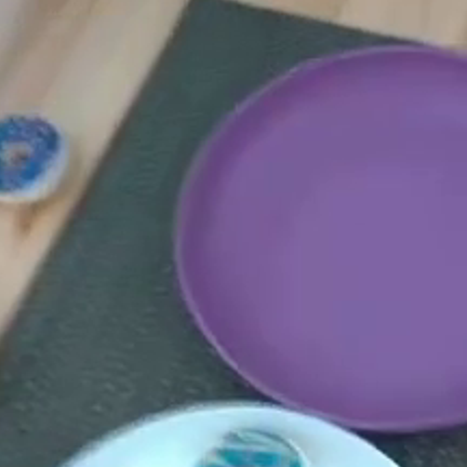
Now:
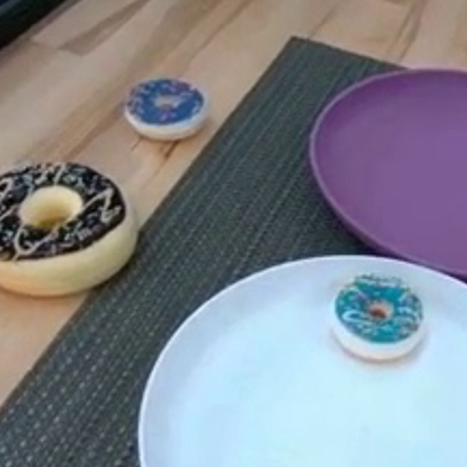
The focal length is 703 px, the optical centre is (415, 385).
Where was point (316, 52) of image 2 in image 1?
[223, 20]
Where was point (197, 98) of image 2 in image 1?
[51, 144]
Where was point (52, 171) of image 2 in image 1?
out of view
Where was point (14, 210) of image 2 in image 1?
out of view
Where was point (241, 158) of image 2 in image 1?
[114, 222]
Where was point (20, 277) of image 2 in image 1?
out of view
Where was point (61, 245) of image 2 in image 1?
out of view
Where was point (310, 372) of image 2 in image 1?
out of view
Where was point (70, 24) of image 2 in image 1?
out of view
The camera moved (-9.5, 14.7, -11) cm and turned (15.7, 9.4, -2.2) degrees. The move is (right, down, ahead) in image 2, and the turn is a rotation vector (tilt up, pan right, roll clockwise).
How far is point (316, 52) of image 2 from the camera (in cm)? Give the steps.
Match in image 1: (223, 20)
Lens distortion: small
Without the rotation = (223, 20) rotated by (-15.7, -9.4, 2.2) degrees = (128, 218)
Parallax in x = 128 − 316 = -188 px
Pixels from centre = 128 − 415 = -287 px
Depth = (focal length × move right − pixels from centre × move ahead) ÷ parallax = (703 × (-9.5) − (-287) × (-11)) ÷ (-188) = (-6678.5 − 3157) ÷ (-188) = -9835.5 ÷ (-188) = 52.3 cm
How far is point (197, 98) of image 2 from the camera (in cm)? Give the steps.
Match in image 1: (51, 144)
Lens distortion: too large to triangulate
Depth ≈ 44.4 cm
